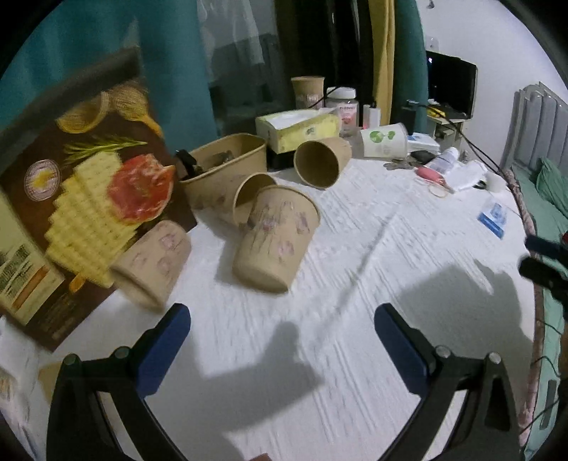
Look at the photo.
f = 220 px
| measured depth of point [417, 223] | 24 cm |
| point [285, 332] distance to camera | 18 cm |
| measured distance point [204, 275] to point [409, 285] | 22 cm |
